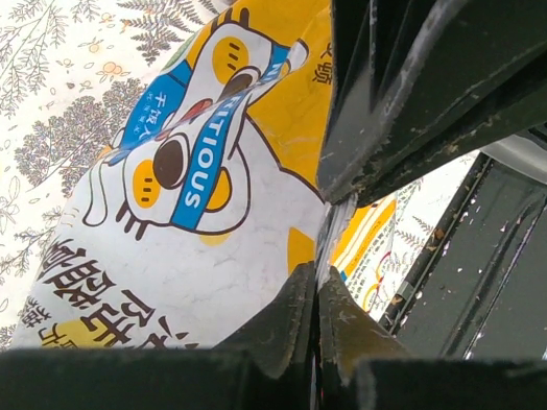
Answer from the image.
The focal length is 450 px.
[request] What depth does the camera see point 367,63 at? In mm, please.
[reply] around 88 millimetres
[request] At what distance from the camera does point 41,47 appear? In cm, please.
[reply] around 43.1 centimetres
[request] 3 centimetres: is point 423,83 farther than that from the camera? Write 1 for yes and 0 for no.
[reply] 1
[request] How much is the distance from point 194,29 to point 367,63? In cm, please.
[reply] around 38.4 centimetres
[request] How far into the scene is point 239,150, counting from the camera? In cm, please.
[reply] around 18.1 centimetres
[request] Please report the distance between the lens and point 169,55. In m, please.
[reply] around 0.429 metres
